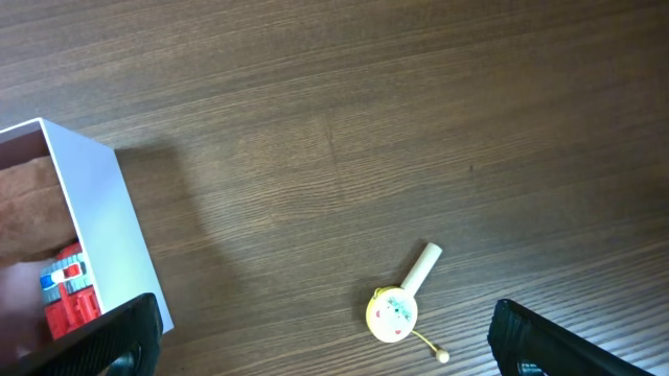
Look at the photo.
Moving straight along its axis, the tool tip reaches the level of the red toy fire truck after 125 mm.
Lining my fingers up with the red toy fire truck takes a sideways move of 200 mm to the left.
